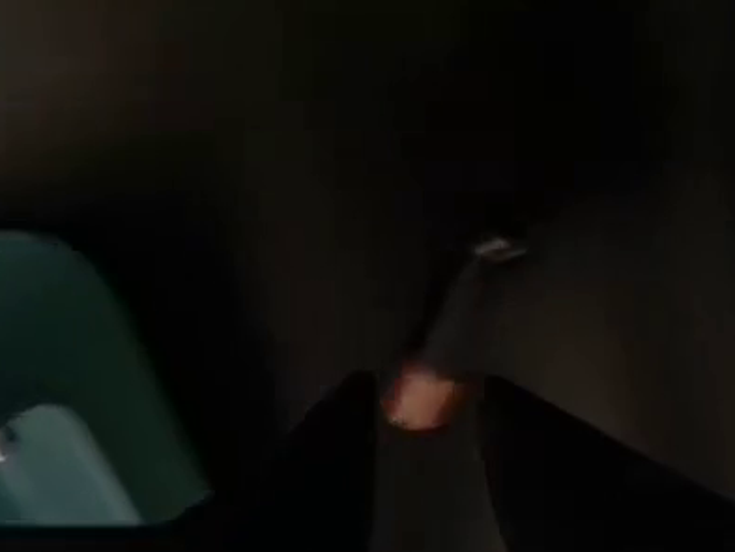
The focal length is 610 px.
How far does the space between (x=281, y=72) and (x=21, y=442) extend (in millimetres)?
139

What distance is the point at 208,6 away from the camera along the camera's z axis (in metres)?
0.111

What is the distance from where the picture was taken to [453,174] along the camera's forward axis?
0.115 m

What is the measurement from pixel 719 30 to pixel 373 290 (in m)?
0.078

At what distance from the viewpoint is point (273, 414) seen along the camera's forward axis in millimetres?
165

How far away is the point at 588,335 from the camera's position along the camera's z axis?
126 mm

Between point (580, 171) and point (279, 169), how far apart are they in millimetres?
58

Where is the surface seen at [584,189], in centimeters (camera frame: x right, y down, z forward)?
(3.9, -1.6, 11.0)

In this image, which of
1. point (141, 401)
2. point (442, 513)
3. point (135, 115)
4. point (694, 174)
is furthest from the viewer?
point (442, 513)

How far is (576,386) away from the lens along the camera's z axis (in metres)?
0.133

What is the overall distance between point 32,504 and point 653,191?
0.200 m

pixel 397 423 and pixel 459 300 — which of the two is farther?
pixel 397 423

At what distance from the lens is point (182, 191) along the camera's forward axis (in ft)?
0.439

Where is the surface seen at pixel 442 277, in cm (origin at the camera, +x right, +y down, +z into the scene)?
(1.6, 0.0, 12.8)

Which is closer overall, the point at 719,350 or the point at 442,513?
the point at 719,350

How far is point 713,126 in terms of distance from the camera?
9.9cm

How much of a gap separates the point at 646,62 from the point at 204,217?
92 millimetres

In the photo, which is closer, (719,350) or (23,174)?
(719,350)

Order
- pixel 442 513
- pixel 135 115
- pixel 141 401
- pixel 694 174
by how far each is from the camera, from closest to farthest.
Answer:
1. pixel 694 174
2. pixel 135 115
3. pixel 141 401
4. pixel 442 513

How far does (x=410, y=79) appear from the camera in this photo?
0.108 m

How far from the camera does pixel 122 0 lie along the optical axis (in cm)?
11.4

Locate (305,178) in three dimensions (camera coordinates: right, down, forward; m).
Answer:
(-0.013, -0.020, 0.124)

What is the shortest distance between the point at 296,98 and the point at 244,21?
1.6 cm
